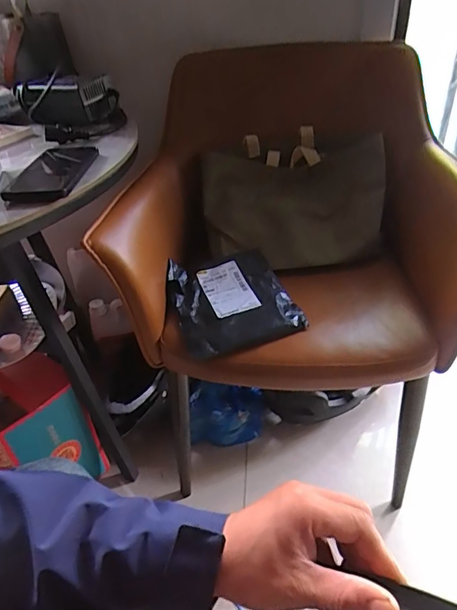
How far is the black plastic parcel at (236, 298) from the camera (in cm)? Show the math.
Edges: (168, 306), (298, 306)
Real span: about 21.9 cm
Apparent span = 298 - 168 = 130 px
Focal length: about 450 px
Distance from the camera = focal length * real span / apparent span = 450 * 21.9 / 130 = 75.8 cm
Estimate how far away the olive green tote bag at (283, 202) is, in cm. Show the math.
Edges: (202, 202), (383, 202)
Real span: about 35.1 cm
Apparent span = 383 - 202 = 181 px
Distance from the camera = focal length * real span / apparent span = 450 * 35.1 / 181 = 87.3 cm
